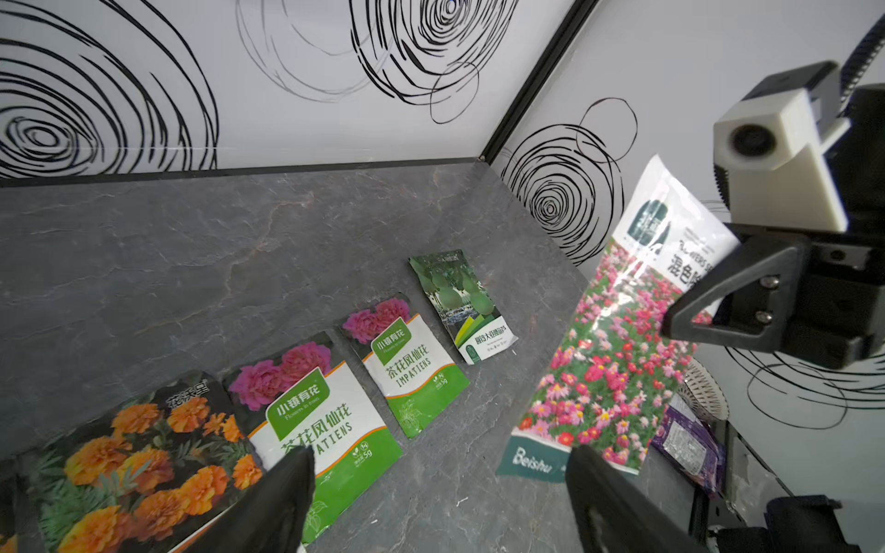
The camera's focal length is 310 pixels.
longest extent of the green-white packet located at (468, 312): 173mm
more distant of the green-white packet located at (468, 312) / the red-pink flower-field packet located at (613, 375): the green-white packet
